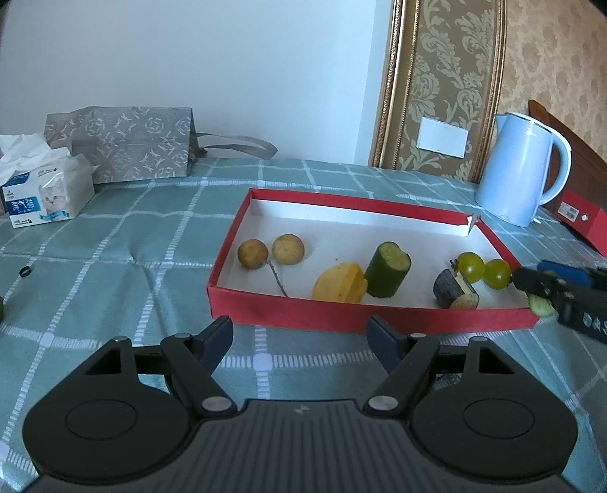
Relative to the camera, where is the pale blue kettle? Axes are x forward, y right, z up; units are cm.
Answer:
(45.4, 43.7, 14.7)
